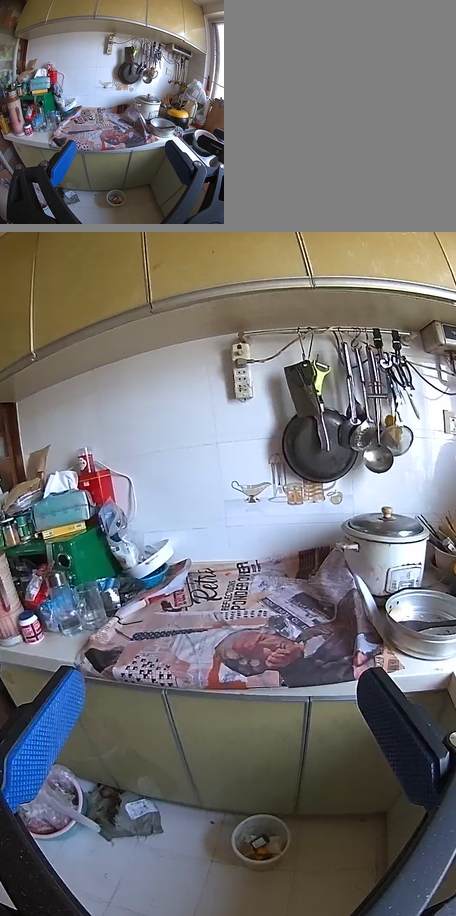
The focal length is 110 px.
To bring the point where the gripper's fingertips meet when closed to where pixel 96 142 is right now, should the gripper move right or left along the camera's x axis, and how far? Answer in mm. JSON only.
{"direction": "left", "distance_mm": 112}

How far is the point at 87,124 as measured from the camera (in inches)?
33.29

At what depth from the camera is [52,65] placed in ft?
2.891

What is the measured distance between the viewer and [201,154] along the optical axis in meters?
0.522

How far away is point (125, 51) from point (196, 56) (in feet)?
2.932

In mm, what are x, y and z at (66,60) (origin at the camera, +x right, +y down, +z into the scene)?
(-455, -504, 889)

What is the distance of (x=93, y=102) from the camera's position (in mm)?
1094

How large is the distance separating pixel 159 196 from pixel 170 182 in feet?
0.882

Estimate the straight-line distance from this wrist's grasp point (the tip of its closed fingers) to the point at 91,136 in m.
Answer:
0.601

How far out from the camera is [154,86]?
1.103m

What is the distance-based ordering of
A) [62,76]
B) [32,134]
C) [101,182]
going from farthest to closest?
[62,76]
[101,182]
[32,134]

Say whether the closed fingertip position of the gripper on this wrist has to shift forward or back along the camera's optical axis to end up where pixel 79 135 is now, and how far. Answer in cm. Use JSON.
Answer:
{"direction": "forward", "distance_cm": 56.9}

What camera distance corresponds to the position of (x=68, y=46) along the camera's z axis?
0.839 metres

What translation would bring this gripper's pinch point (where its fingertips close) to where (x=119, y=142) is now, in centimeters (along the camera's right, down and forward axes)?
(3.7, 16.4, 52.8)

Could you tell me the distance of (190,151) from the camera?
0.550 m

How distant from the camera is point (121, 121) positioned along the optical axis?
947 mm

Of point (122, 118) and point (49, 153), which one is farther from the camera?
point (122, 118)

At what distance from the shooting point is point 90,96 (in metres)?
1.066

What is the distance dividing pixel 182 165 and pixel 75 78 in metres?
1.071

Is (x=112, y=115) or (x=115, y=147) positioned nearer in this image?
(x=115, y=147)

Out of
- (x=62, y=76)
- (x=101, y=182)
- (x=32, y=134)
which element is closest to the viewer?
(x=32, y=134)

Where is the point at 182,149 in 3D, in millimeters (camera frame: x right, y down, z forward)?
(478, 263, 581)

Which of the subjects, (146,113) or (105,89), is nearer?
(146,113)

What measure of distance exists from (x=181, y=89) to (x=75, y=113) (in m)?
1.266

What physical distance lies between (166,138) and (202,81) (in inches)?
33.34

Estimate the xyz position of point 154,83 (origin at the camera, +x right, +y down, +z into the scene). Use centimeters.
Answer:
(47.1, -32.3, 109.0)

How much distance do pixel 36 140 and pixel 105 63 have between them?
890mm
